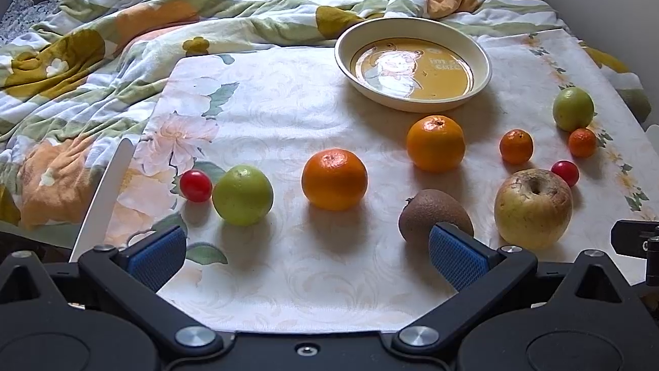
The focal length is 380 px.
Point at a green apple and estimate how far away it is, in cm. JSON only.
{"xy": [244, 193], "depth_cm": 30.5}
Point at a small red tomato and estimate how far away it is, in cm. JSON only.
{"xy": [195, 186], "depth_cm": 33.6}
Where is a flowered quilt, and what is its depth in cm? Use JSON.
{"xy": [18, 146], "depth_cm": 69.2}
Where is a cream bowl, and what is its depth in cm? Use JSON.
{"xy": [368, 32], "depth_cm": 51.2}
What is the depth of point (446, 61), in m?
0.480
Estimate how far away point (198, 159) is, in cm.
38.9
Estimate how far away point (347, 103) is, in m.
0.438
